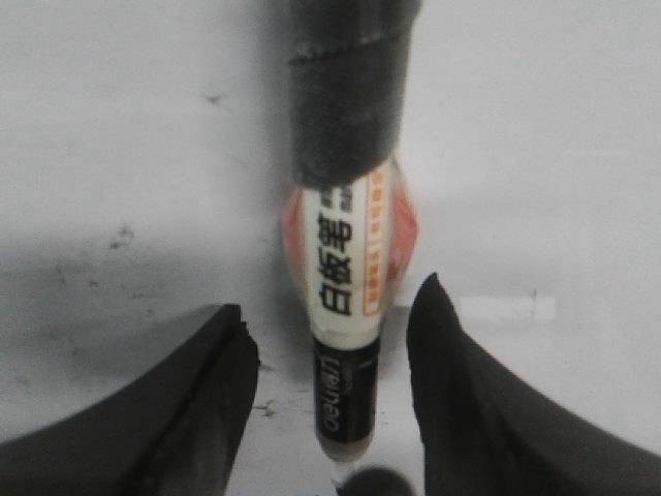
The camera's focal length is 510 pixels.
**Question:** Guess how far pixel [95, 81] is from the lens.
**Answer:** approximately 10.4 centimeters

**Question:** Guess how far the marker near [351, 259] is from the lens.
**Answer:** approximately 9.3 centimeters

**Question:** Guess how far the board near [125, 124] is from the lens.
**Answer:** approximately 10.9 centimeters

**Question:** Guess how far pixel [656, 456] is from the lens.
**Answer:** approximately 6.8 centimeters

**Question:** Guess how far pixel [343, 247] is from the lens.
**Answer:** approximately 9.1 centimeters

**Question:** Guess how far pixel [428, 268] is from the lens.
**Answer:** approximately 12.9 centimeters

